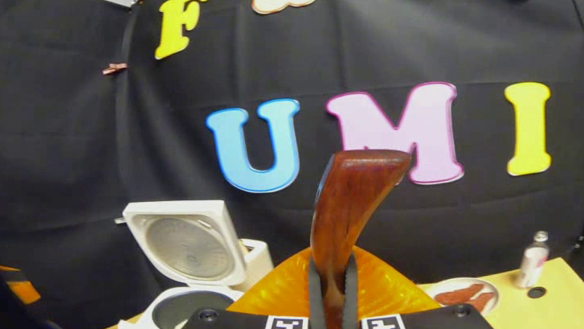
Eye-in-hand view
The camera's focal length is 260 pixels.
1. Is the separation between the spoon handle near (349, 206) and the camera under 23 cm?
Yes
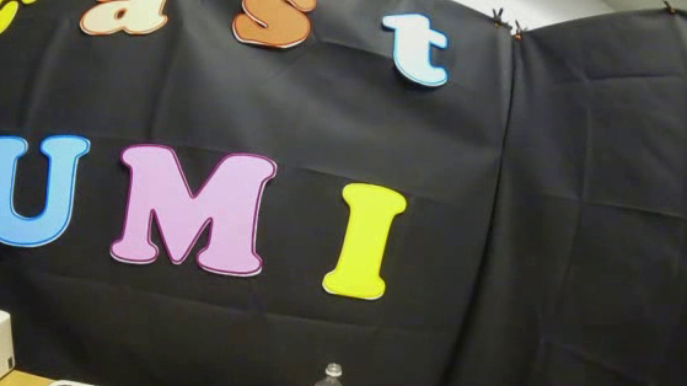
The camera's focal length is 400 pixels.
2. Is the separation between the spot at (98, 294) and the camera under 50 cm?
No
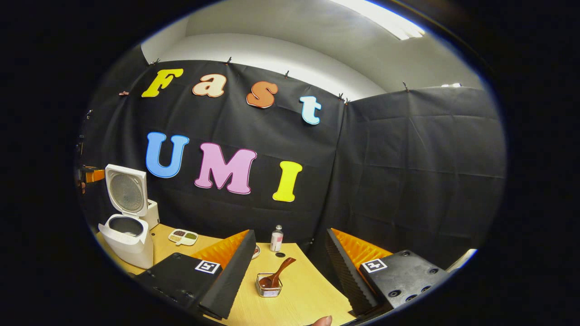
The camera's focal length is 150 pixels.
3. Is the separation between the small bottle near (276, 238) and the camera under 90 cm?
Yes
